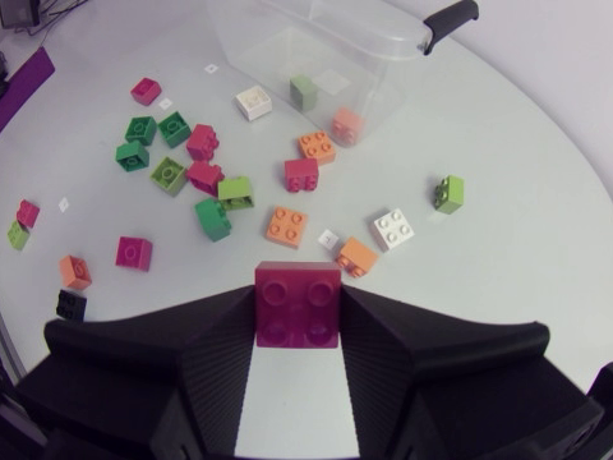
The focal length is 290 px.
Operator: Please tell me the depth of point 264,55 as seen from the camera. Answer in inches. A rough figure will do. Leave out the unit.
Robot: 11
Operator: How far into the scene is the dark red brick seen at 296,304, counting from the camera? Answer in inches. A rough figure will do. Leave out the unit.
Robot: 4
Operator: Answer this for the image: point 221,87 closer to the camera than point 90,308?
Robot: No.
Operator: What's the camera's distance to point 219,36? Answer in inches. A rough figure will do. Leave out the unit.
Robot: 12
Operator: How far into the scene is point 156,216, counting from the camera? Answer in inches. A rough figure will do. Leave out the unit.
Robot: 11
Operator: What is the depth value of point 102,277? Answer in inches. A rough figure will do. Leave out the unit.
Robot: 10
